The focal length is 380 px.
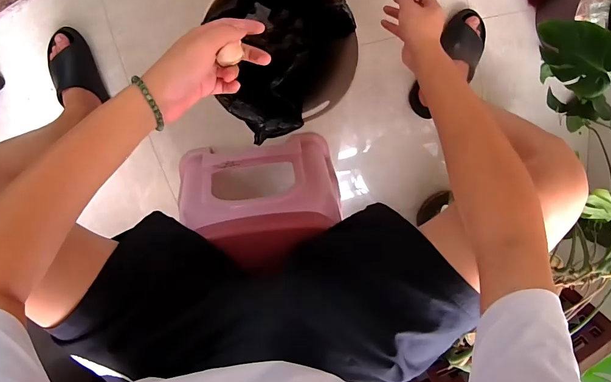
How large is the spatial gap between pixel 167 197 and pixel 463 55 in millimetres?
747

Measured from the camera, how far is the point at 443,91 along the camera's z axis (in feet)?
1.265

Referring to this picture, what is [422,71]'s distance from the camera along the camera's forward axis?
16.36 inches

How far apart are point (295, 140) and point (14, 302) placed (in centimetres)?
63.6

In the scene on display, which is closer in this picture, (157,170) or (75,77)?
(75,77)

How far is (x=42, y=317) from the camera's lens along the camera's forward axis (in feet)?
1.090

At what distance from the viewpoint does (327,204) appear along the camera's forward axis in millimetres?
619

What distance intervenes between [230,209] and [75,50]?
0.469 m

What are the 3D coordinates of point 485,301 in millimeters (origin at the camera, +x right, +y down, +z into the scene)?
(168, 105, 310)

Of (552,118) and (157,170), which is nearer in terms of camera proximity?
(157,170)

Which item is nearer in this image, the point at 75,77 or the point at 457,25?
the point at 75,77

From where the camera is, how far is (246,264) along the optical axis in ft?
1.591

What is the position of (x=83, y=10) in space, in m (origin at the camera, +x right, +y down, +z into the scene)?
(-0.470, -0.376, 0.621)

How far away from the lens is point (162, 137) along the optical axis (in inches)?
30.84

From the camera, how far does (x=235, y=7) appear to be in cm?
44.6

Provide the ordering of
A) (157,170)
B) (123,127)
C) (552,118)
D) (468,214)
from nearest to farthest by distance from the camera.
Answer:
1. (123,127)
2. (468,214)
3. (157,170)
4. (552,118)

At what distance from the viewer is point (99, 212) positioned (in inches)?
31.60

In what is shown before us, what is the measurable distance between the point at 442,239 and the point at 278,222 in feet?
0.837

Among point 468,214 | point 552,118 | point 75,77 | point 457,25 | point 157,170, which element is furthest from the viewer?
point 552,118

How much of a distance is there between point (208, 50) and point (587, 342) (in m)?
0.986

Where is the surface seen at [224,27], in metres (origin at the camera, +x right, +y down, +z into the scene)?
(-0.077, -0.155, 0.328)

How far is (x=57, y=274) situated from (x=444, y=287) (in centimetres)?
45.2

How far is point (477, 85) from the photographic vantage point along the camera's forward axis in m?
0.867
